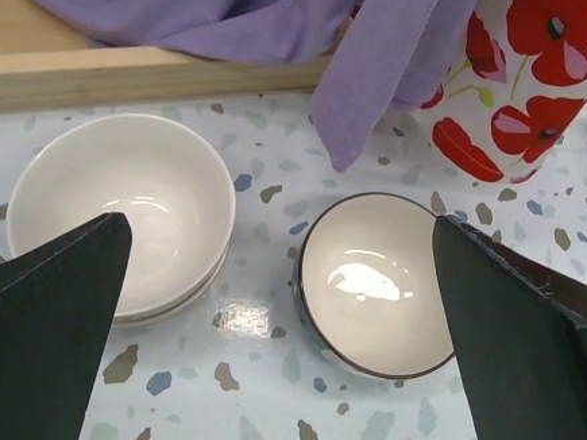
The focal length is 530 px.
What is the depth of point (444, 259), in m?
0.137
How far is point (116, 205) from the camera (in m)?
0.328
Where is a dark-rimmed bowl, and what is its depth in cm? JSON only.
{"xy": [375, 280], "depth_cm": 38.1}
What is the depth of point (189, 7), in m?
0.374
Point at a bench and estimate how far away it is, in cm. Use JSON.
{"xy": [261, 408], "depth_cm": 32.8}
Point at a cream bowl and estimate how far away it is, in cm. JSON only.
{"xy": [126, 199], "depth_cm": 32.9}
